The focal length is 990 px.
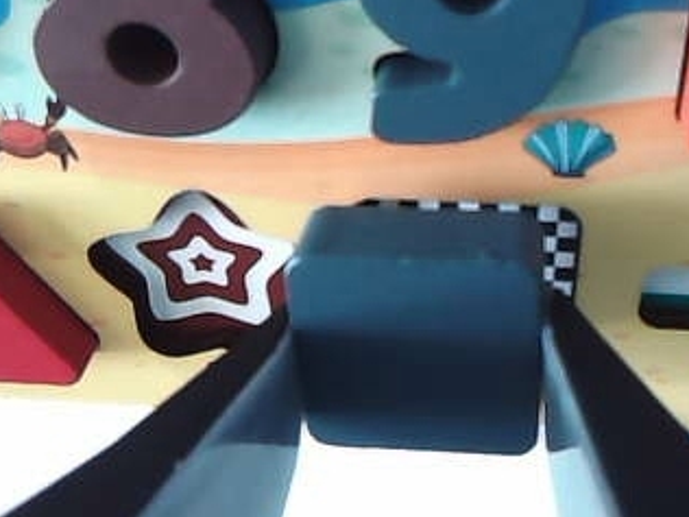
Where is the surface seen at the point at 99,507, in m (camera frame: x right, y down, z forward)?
(-0.018, 0.018, 0.080)

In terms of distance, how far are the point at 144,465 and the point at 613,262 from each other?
7.9 cm

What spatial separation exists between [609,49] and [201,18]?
49 millimetres

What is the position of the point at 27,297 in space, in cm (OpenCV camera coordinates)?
(-4.6, 0.5, 15.5)

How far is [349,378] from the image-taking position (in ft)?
0.416

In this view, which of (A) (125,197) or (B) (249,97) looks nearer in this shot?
(B) (249,97)

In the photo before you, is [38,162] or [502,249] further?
[38,162]

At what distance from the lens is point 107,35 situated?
0.120m

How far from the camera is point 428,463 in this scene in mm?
174

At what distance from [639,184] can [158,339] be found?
0.081 metres

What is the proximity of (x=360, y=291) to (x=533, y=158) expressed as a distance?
0.031 metres

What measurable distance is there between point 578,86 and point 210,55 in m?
0.046

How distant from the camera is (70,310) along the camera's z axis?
0.161 metres

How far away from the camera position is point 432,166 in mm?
134

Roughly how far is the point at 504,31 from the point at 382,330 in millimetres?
39

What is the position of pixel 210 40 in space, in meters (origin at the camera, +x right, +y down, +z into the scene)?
(-0.016, -0.026, 0.118)

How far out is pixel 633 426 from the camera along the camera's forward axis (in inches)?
3.46

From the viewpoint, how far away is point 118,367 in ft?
0.557

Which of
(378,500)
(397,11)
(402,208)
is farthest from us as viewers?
(378,500)

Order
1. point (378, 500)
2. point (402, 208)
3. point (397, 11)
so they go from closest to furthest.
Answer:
point (397, 11) → point (402, 208) → point (378, 500)

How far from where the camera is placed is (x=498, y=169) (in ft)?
0.436

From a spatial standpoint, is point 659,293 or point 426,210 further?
point 659,293

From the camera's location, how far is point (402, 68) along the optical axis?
122mm
